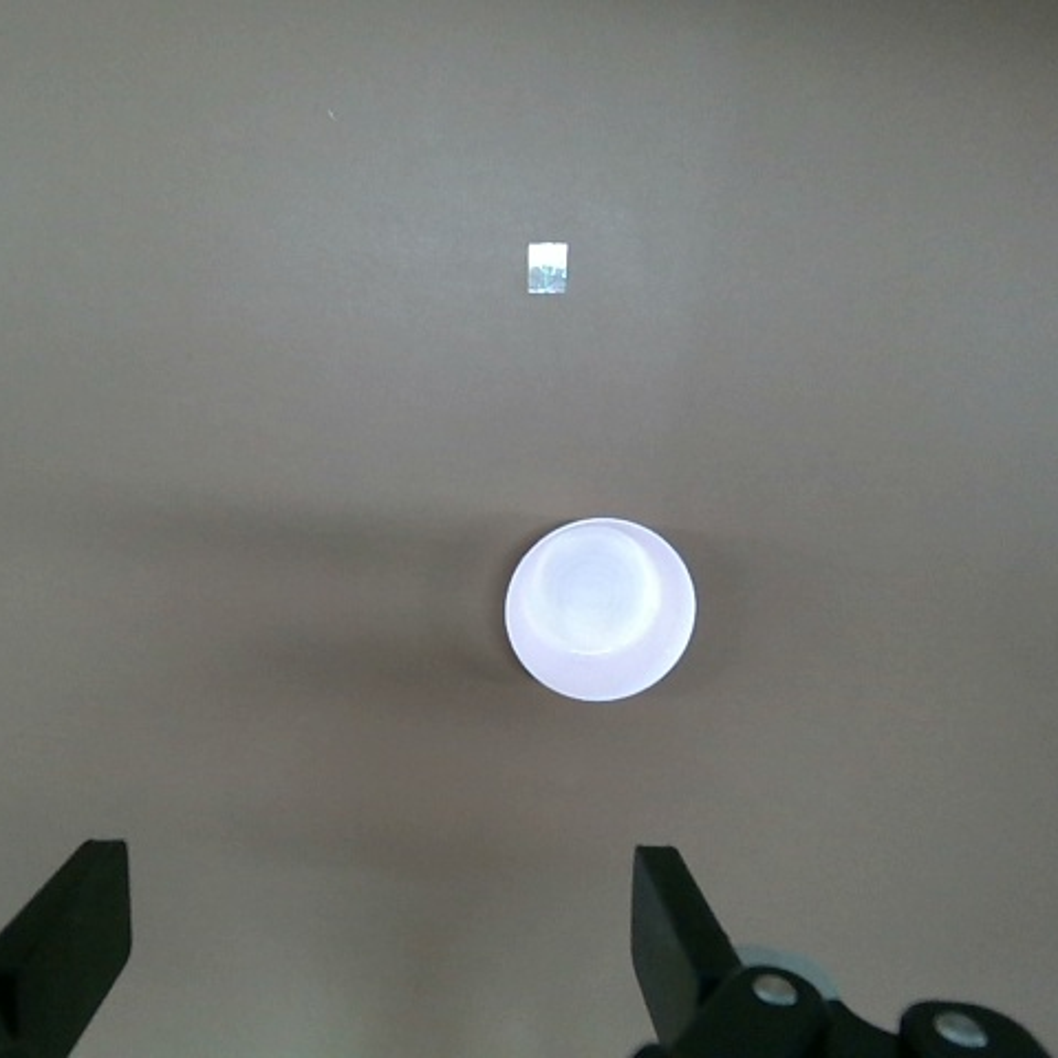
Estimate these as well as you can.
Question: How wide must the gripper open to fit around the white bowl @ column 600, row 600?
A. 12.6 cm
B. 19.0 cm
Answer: A.

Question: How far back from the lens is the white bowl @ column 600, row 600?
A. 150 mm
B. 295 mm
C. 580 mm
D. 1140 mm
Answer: C.

